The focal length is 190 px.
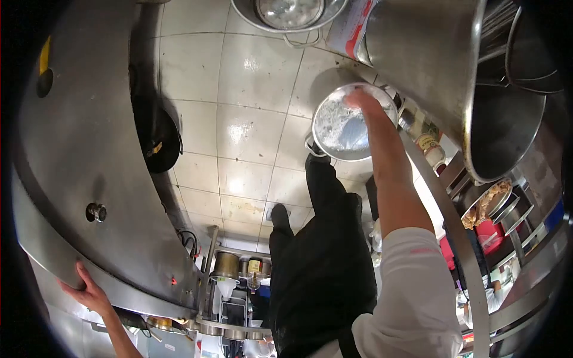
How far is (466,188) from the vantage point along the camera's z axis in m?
0.260

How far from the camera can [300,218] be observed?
1281 mm

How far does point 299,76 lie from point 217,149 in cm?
53.0

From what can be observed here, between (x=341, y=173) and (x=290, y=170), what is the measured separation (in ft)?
0.920

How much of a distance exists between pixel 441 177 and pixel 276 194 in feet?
2.967

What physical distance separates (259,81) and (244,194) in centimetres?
69.7

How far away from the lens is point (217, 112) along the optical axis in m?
0.728

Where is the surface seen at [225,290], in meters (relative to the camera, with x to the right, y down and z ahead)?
(-0.532, 0.871, 1.147)

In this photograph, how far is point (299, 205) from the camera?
1.202 meters

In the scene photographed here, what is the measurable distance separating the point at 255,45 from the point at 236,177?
0.695m

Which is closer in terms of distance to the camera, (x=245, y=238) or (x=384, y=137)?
(x=384, y=137)

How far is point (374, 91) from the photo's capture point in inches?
17.15

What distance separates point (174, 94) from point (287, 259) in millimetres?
843

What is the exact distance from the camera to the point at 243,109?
725 millimetres

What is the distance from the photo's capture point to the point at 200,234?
1517 mm

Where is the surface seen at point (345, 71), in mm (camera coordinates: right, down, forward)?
(197, -407, 611)

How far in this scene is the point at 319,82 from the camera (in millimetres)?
649

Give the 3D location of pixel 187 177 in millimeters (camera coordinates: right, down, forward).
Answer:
(-663, 3, 1002)

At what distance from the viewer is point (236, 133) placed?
0.799 m
